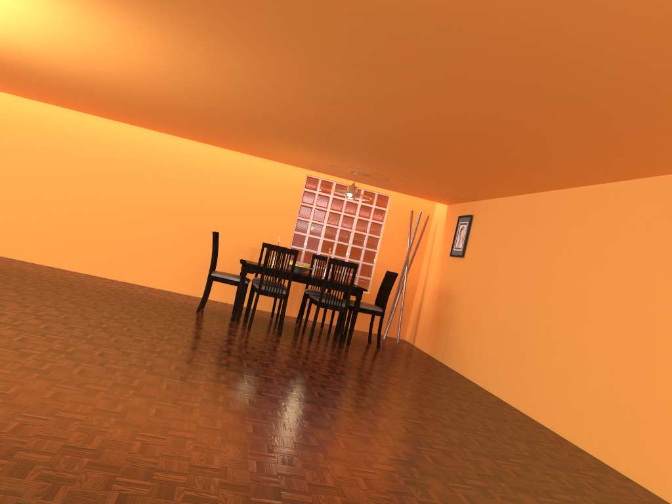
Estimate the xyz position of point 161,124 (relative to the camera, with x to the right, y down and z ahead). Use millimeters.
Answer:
(-1719, -1259, 5742)

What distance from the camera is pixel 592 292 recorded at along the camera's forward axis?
3.84 m

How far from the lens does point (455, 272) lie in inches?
244

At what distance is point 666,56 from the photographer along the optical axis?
6.39ft

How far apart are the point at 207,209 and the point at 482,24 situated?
5.22m

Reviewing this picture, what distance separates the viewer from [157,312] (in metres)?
5.10

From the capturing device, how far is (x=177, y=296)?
6.50 m

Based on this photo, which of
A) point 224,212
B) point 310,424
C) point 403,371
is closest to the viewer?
point 310,424

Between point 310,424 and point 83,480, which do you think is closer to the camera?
point 83,480

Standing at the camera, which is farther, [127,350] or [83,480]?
[127,350]

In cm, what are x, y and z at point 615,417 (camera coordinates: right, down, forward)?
(162, 95, 337)

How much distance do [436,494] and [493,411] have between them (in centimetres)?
201

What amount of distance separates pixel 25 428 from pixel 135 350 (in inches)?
59.5

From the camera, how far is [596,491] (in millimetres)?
2779

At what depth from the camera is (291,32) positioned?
2.50 metres

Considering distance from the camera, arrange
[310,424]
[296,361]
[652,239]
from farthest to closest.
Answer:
[296,361] > [652,239] > [310,424]

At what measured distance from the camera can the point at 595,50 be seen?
2.02m

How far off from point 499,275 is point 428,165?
124cm

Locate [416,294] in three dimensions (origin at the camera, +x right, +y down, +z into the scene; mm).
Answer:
(1004, 529, 7267)

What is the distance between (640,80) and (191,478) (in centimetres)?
215

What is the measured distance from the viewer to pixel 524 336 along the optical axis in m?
4.53

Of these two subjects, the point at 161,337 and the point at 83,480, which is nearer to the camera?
the point at 83,480

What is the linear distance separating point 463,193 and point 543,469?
330cm
